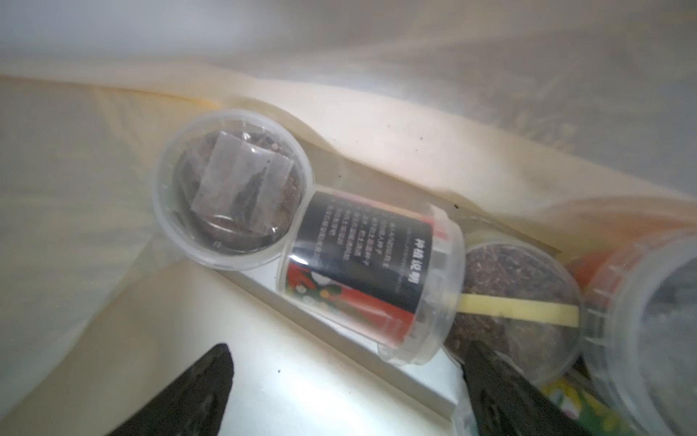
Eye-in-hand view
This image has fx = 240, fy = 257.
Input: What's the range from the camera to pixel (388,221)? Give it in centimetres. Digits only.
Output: 11.1
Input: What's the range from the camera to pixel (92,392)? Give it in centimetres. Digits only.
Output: 16.2
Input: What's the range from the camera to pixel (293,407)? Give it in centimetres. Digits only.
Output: 15.3
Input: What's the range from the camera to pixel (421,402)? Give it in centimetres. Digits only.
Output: 15.0
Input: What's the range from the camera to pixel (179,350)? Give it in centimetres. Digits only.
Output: 16.4
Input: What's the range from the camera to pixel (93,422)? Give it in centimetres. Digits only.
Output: 15.9
